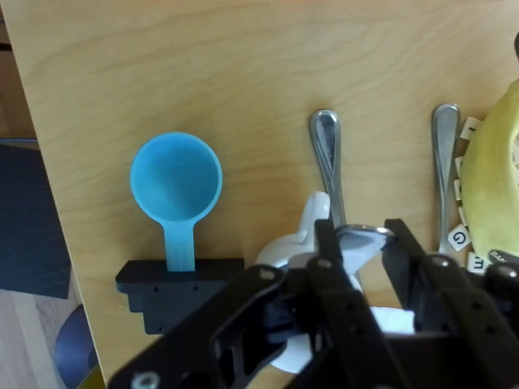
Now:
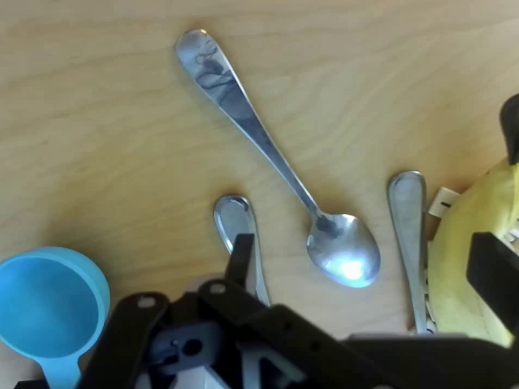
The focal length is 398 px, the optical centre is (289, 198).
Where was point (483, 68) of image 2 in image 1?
[499, 29]
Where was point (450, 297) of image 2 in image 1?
[480, 190]
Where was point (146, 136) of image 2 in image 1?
[261, 63]
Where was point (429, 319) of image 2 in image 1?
[460, 224]
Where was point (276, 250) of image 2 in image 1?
[345, 159]
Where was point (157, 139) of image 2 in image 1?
[268, 65]
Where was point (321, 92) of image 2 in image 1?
[387, 38]
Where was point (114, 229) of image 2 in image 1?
[226, 133]
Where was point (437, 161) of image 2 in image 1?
[467, 95]
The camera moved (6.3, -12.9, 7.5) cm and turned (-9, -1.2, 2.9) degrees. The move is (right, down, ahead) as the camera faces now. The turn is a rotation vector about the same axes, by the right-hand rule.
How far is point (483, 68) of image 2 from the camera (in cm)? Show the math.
Match in image 1: (499, 29)
Lens distortion: small
With the camera's turn undone = (499, 29) rotated by (9, 1.2, -2.9) degrees = (518, -66)
Parallax in y = -66 - 68 = -134 px
Pixels from centre = -66 - 198 = -264 px
Depth = (focal length × move down - pixels from centre × move ahead) / parallax = (398 × (-12.9) - (-264) × 7.5) / (-134) = (-5134.2 - (-1980)) / (-134) = -3154.2 / (-134) = 23.5 cm
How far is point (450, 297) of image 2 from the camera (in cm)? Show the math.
Match in image 1: (480, 190)
Lens distortion: small
With the camera's turn undone = (480, 190) rotated by (9, 1.2, -2.9) degrees = (492, 116)
Parallax in y = 116 - 297 = -181 px
Pixels from centre = 116 - 198 = -82 px
Depth = (focal length × move down - pixels from centre × move ahead) / parallax = (398 × (-12.9) - (-82) × 7.5) / (-181) = (-5134.2 - (-615)) / (-181) = -4519.2 / (-181) = 25.0 cm
